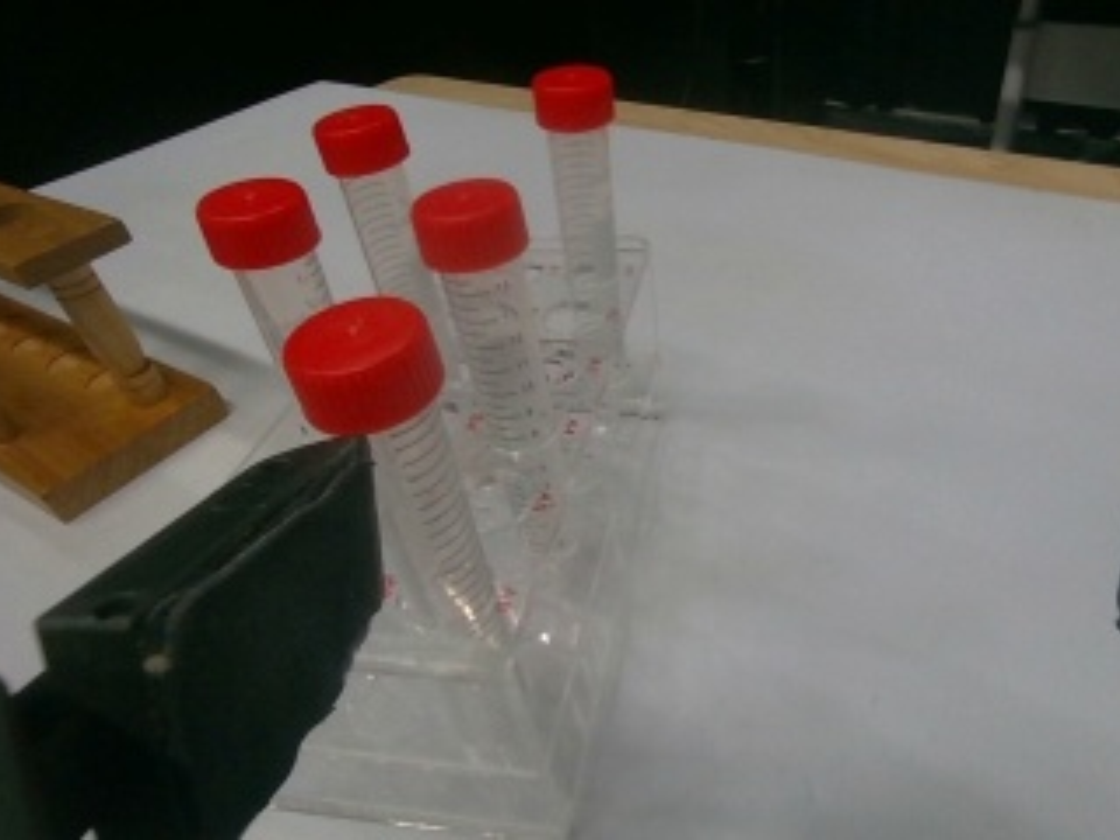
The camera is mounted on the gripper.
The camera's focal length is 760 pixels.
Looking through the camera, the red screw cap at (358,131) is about 7.0 in away.
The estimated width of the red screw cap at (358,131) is 0.7 in.
